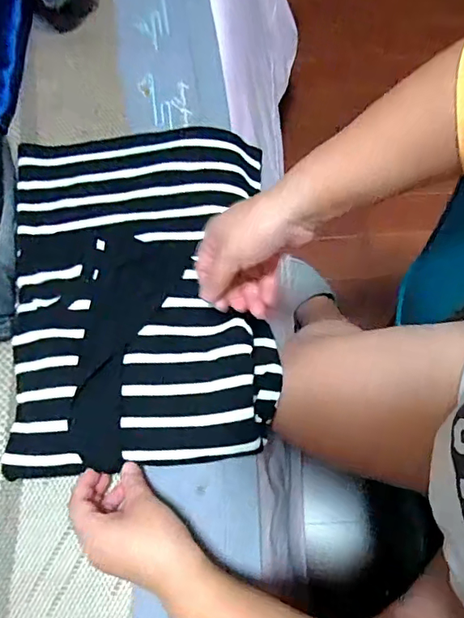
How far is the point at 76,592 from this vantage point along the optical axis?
1.598ft

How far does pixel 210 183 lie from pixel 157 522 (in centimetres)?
37.5

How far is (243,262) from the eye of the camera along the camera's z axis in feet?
1.442

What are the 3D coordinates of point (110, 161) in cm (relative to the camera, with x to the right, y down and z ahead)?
(-13.6, -17.0, 63.5)

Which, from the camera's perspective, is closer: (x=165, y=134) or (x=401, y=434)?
(x=401, y=434)

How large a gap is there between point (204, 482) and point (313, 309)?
567mm

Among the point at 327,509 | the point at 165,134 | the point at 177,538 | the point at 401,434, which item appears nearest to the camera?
the point at 177,538

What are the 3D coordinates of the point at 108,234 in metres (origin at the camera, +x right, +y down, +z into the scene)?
(-0.132, -0.079, 0.591)

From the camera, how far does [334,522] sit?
36.58 inches

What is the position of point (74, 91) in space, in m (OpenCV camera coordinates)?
(-0.189, -0.267, 0.688)

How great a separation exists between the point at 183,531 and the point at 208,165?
1.341 ft

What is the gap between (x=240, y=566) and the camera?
45.7 cm

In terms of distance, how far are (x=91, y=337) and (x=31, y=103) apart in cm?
34.1

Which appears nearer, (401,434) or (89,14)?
(401,434)

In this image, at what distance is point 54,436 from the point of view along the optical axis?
19.31 inches

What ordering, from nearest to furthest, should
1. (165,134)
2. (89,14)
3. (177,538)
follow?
(177,538) → (165,134) → (89,14)

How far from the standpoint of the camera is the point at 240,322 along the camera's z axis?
0.502 meters

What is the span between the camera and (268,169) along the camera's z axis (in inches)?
37.26

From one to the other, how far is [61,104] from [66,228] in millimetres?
177

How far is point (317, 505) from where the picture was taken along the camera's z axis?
0.945 metres

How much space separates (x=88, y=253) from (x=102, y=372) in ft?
0.472

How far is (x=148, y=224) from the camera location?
0.590 meters
